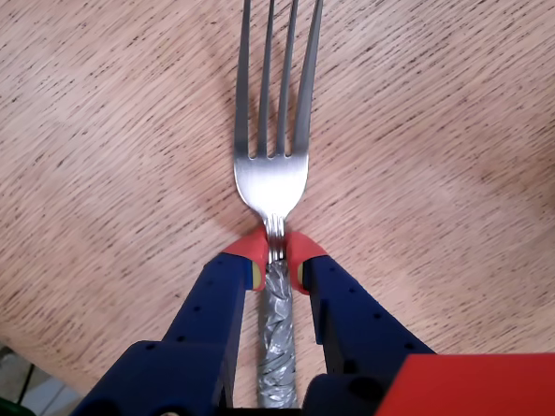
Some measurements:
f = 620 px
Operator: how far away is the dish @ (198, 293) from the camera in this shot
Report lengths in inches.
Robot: I'd need a view that shows the dish, and this one doesn't.
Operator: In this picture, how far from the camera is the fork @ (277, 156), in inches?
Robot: 6.9 in, roughly.
